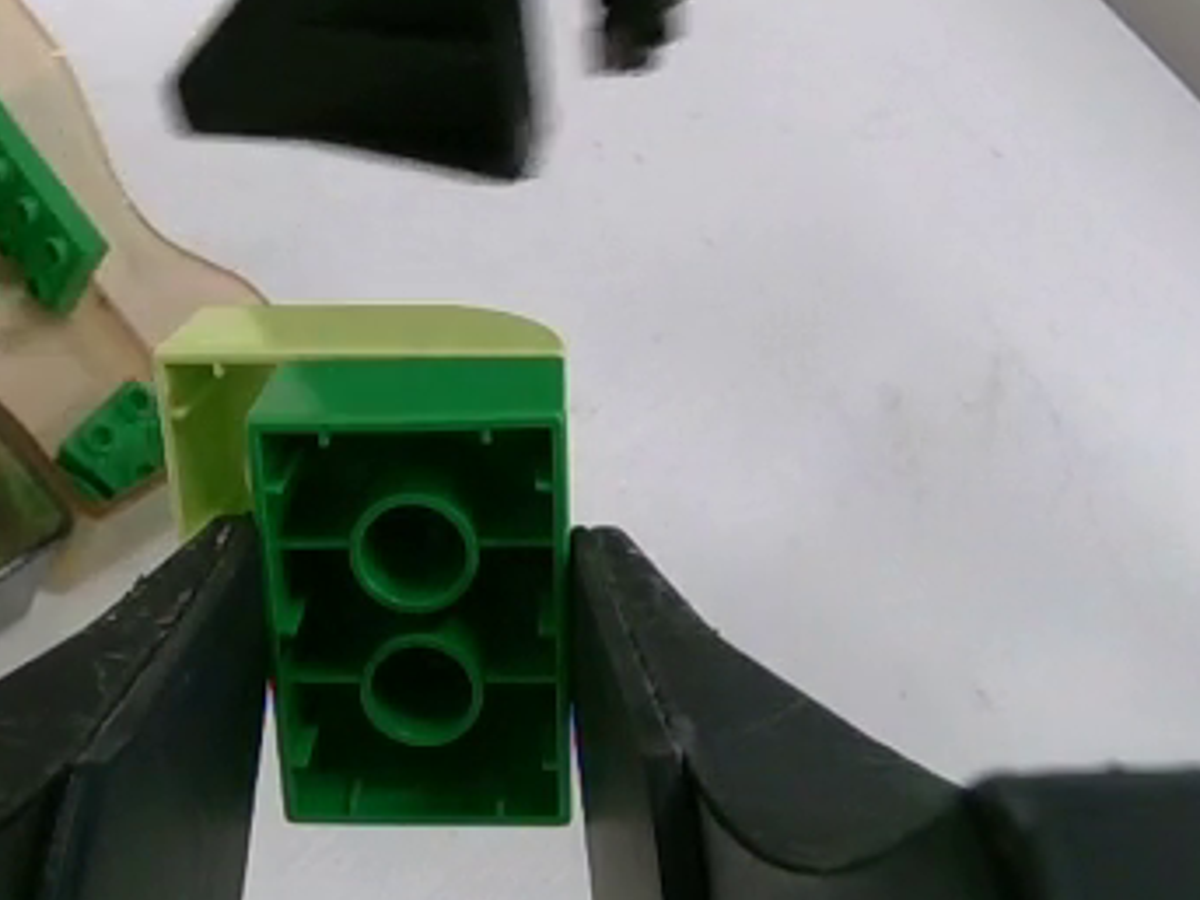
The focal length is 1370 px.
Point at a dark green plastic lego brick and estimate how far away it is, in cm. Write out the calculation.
Pixel: (407, 478)
Opposite edges: (405, 361), (413, 819)
Apparent size = √((413 - 405)² + (819 - 361)²) = 458 px
Real size ≈ 5.0 cm
Depth = focal length · real size / apparent size = 1370 · 5.0 / 458 = 15.0 cm
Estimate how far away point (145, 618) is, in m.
0.11
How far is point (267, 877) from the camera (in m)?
0.37
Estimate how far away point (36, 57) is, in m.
0.40
